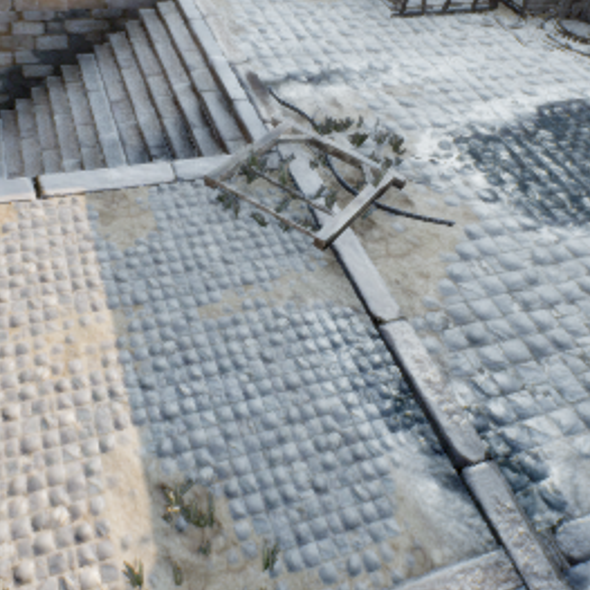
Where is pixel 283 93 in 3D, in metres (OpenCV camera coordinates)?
(-0.14, -2.66, 9.03)

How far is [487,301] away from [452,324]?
520 millimetres

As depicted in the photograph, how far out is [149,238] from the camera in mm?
6936

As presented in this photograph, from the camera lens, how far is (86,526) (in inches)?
199

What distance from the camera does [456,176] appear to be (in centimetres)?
824

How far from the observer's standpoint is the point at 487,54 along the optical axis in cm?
1055

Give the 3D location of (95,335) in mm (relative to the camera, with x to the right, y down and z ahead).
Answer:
(-1645, 281, 6094)

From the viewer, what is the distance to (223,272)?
266 inches

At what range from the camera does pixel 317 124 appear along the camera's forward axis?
27.2 ft

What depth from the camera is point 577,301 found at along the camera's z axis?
23.2 feet

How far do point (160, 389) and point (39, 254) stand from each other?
1867 millimetres

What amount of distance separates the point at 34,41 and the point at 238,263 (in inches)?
249

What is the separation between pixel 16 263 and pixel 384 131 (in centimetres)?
450

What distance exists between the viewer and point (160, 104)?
944 cm

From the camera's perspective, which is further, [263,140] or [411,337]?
[263,140]

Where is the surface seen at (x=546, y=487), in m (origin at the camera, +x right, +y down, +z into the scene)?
(1.88, 1.38, 5.64)

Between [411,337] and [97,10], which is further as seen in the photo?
[97,10]

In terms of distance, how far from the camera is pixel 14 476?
5.21 metres

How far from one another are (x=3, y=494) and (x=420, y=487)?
2.90 m

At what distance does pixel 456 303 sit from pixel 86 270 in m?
3.43

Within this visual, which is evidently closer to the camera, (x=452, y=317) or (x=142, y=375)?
(x=142, y=375)

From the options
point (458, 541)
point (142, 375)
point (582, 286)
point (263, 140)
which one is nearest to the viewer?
point (458, 541)

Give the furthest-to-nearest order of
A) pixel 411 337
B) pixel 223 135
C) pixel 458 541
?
1. pixel 223 135
2. pixel 411 337
3. pixel 458 541
